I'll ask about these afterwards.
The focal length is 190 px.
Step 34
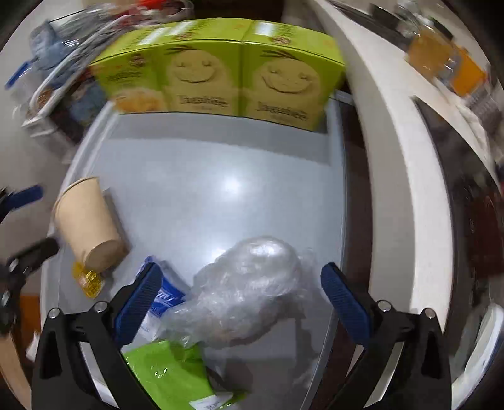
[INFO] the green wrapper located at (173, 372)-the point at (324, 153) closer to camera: green wrapper located at (173, 372)
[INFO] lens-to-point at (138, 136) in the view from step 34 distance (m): 0.228
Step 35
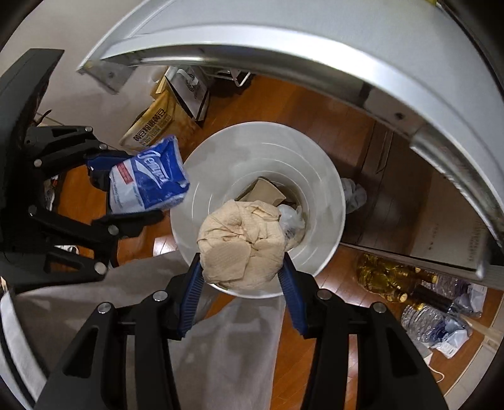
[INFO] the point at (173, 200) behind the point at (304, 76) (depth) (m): 0.070
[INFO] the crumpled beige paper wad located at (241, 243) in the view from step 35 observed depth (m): 0.105
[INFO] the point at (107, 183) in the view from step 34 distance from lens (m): 0.205
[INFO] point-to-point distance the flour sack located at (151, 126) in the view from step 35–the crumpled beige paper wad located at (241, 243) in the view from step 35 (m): 0.693
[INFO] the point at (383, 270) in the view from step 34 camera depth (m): 0.095
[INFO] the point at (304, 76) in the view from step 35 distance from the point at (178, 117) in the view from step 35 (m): 0.741
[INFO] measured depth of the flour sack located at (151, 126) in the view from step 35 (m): 0.611
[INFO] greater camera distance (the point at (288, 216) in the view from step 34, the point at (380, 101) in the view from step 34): point at (288, 216) in the view from step 34
